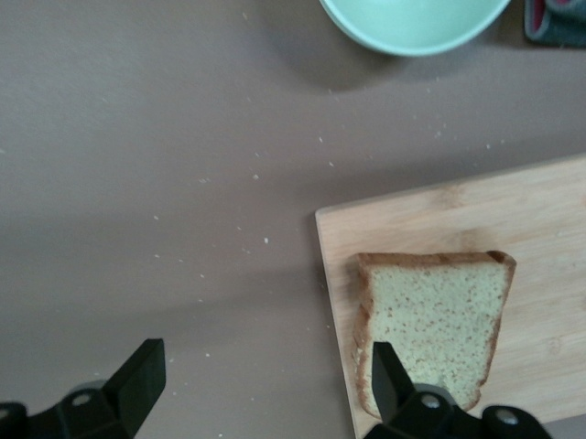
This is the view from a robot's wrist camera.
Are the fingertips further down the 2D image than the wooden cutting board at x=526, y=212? Yep.
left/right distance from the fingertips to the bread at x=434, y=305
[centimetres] Should be 11.3 cm right.
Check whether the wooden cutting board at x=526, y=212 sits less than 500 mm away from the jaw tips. yep
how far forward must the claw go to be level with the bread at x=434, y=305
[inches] That'd be 3.6 in.
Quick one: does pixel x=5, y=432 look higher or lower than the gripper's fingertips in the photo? Pixel x=5, y=432 is lower in the photo.
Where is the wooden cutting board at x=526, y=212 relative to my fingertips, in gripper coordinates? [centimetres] Go 18.5 cm right, 5.4 cm up and 10.5 cm forward.
